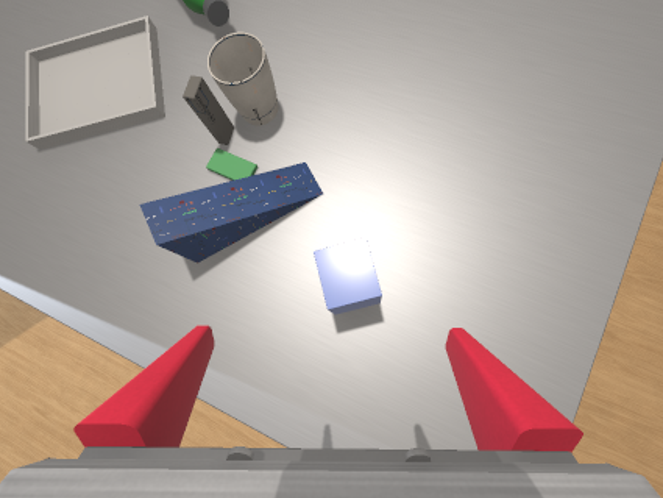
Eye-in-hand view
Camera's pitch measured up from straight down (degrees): 17 degrees
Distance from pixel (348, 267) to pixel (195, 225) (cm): 16.6 centimetres
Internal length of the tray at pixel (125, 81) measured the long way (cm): 18.0 centimetres
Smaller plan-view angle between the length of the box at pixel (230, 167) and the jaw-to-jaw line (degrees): 26 degrees
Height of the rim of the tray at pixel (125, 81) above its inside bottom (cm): 1.5 centimetres
